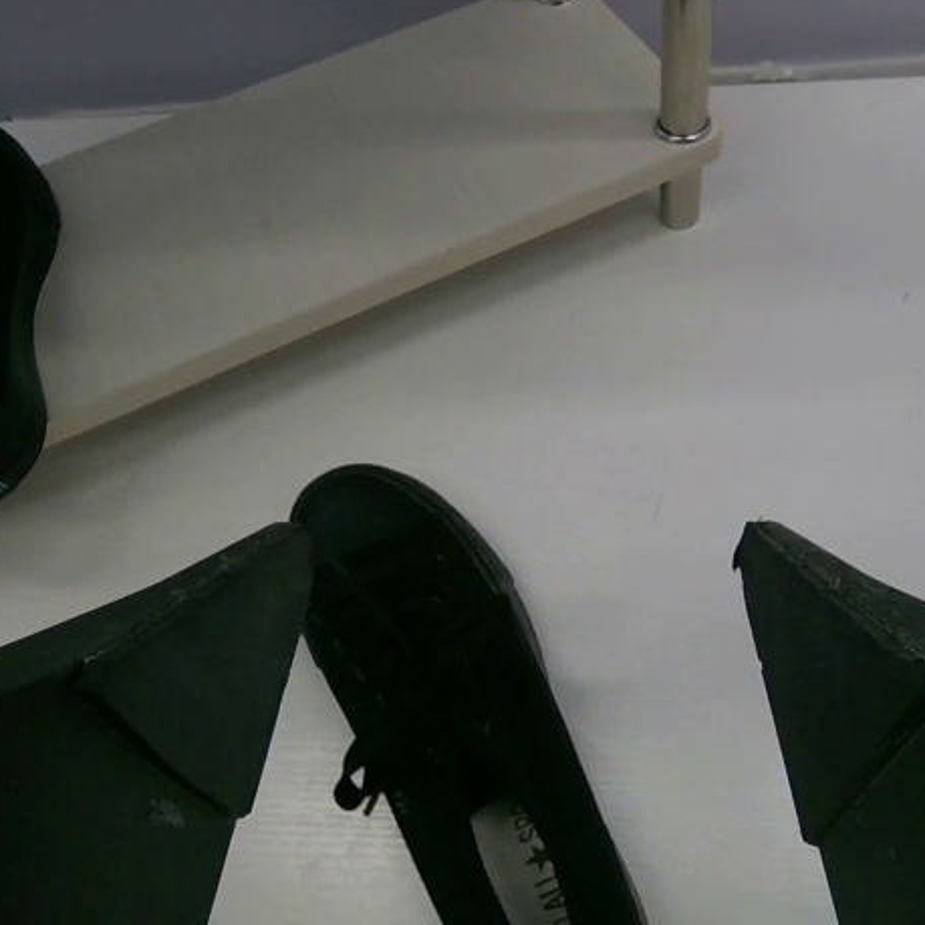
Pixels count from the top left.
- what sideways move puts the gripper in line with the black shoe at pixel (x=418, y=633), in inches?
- left: 1.9 inches
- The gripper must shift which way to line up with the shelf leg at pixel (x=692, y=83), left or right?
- right
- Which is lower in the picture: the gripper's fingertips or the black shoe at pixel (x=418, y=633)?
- the black shoe at pixel (x=418, y=633)
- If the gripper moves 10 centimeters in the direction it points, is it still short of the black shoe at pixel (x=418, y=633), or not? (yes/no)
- no
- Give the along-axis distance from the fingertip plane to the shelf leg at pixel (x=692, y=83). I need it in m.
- 0.310 meters
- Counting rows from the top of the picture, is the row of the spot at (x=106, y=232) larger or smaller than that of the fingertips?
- smaller
